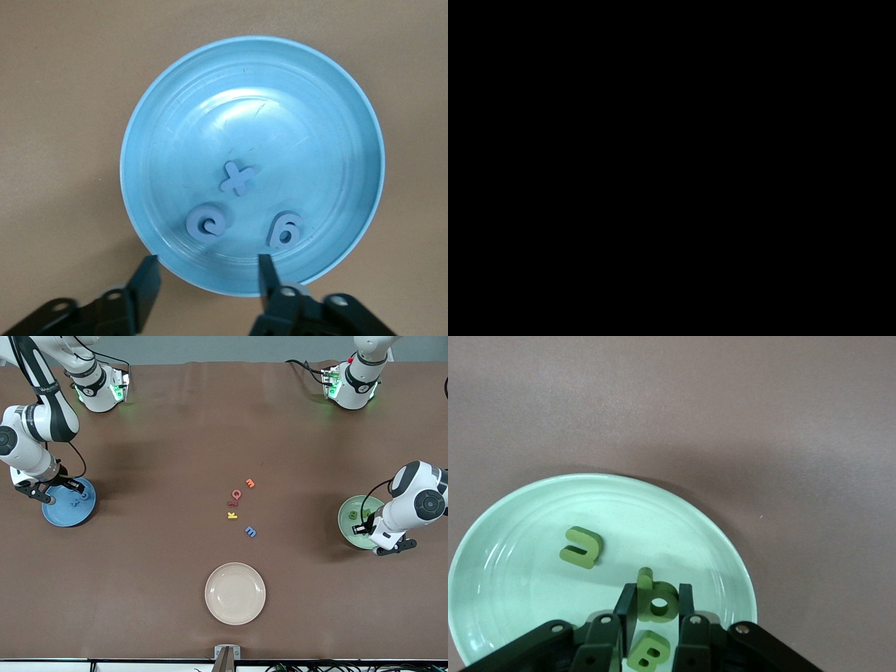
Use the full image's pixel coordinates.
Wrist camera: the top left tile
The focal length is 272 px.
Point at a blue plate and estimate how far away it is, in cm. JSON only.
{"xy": [336, 113], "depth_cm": 20.4}
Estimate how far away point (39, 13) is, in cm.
19.6
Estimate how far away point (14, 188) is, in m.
0.219
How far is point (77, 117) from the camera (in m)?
0.211
